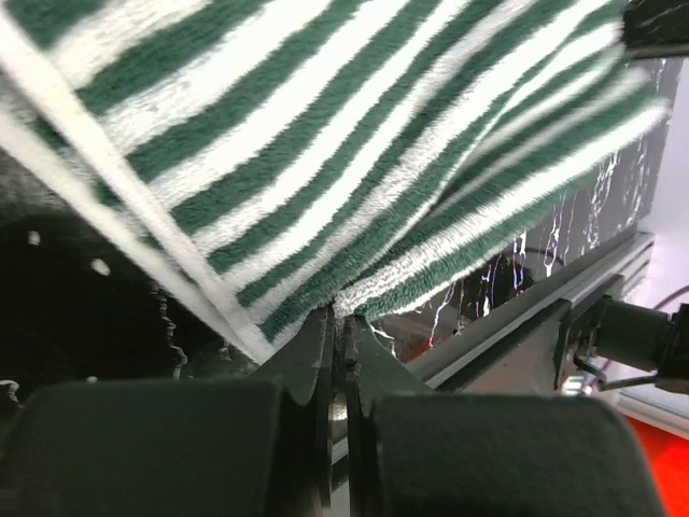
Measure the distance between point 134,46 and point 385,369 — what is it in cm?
8.3

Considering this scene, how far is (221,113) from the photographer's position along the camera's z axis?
0.322 feet

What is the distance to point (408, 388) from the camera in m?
0.077

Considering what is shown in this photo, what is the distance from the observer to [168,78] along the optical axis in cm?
8.9

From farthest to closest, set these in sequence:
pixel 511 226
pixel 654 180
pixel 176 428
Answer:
pixel 654 180
pixel 511 226
pixel 176 428

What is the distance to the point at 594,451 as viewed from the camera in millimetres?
31

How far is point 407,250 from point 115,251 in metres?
0.086

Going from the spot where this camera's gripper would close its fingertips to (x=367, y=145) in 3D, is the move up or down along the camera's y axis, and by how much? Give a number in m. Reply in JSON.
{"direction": "up", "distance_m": 0.056}

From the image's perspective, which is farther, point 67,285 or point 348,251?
point 348,251

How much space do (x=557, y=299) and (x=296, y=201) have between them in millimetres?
331

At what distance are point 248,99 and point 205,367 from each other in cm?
8.1

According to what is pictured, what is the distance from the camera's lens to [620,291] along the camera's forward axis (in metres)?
0.510

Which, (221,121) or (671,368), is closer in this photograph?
(221,121)

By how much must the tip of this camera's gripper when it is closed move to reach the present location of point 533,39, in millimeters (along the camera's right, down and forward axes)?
(71, -101, 3)

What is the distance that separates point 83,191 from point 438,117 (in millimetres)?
107

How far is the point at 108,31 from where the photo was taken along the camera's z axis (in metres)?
0.081

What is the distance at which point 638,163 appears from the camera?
0.483 meters

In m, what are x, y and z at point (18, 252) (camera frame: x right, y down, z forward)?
(-0.072, -0.002, 0.091)

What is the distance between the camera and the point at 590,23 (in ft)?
0.565

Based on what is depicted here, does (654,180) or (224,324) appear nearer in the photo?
(224,324)

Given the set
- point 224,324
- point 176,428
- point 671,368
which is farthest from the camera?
point 671,368

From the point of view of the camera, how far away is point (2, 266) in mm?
90

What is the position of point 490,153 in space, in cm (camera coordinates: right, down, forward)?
(5.6, -4.3, 16.3)

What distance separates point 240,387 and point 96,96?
2.87 inches

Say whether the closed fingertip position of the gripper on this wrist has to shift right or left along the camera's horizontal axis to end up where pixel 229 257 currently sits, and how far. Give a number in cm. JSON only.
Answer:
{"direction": "left", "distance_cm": 2.9}

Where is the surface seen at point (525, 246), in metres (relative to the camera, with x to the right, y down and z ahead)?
(0.125, -0.011, 0.292)

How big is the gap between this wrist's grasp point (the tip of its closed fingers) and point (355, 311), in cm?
1.7
